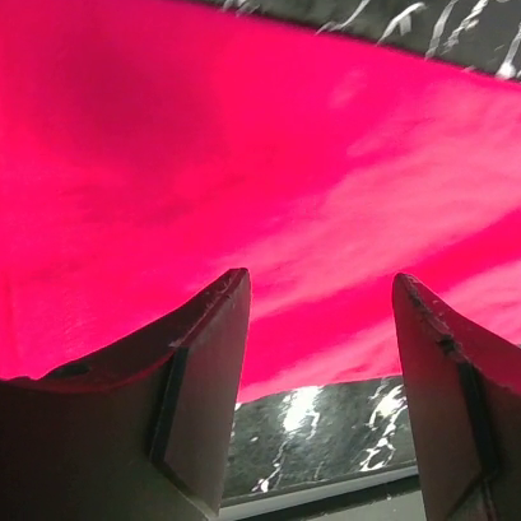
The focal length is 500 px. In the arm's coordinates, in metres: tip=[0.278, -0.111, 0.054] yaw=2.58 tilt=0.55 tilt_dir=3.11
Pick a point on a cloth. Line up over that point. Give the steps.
Cloth: pixel (140, 144)
Going straight down, the gripper lands at: (275, 223)
Offset right in the picture ≈ -0.039 m
Offset up in the picture ≈ 0.038 m
Picture right, in the arm's axes = (cos(yaw), sin(yaw)) = (cos(2.58), sin(2.58)) = (-0.846, 0.533)
Picture up, in the arm's axes = (-sin(yaw), cos(yaw)) = (-0.533, -0.846)
Move = offset right × picture right + offset up × picture up = -0.039 × (-0.846, 0.533) + 0.038 × (-0.533, -0.846) = (0.013, -0.053) m
New position = tip + move = (0.278, -0.111) + (0.013, -0.053) = (0.291, -0.164) m
Length of the move = √(0.013² + (-0.053)²) = 0.055 m
Lined up before moving (within 0.02 m)? 0.055 ≥ 0.02, so no
